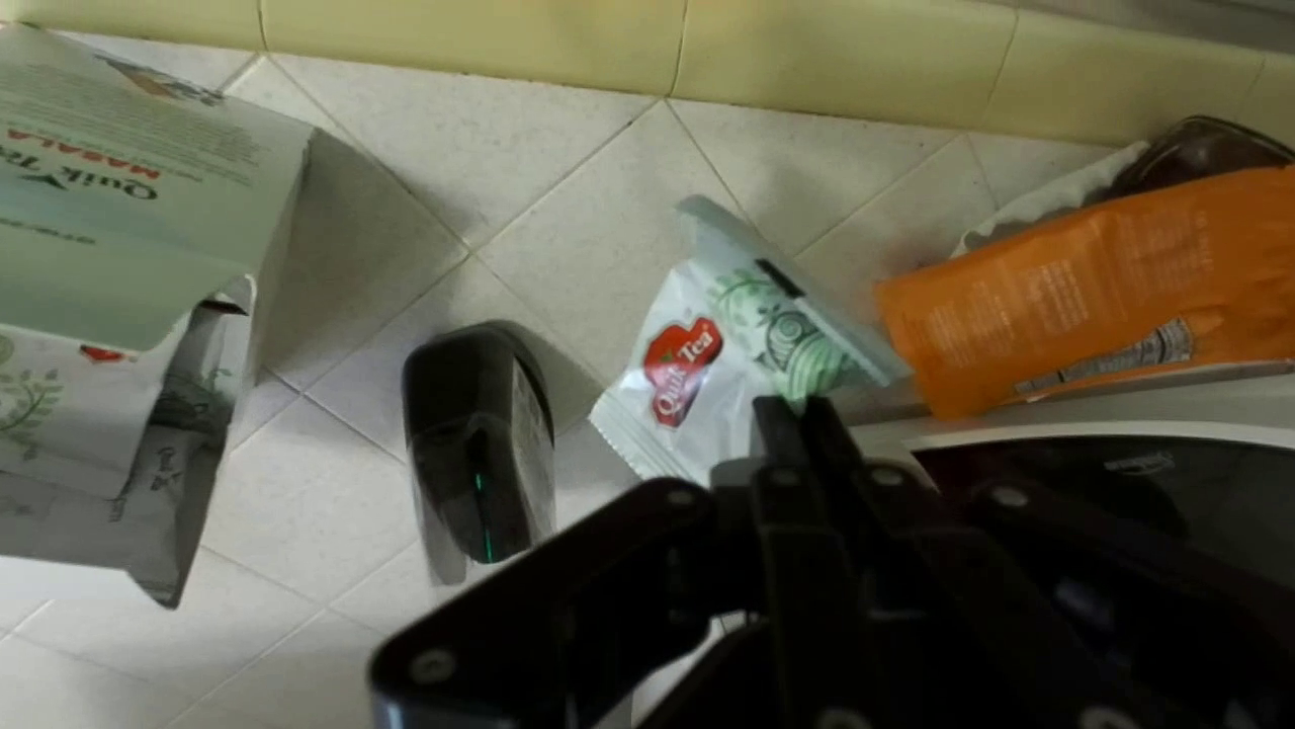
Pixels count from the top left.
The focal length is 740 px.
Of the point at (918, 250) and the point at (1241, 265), the point at (1241, 265) is higher.
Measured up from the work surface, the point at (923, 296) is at 1.5 inches.
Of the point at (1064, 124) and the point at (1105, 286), the point at (1064, 124) is lower.
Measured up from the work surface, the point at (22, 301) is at 6.3 inches.
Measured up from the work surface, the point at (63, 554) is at 4.5 inches.
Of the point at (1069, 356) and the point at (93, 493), the point at (1069, 356) is lower.
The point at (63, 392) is 3.7 inches above the work surface.
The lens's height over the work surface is 12.5 inches.
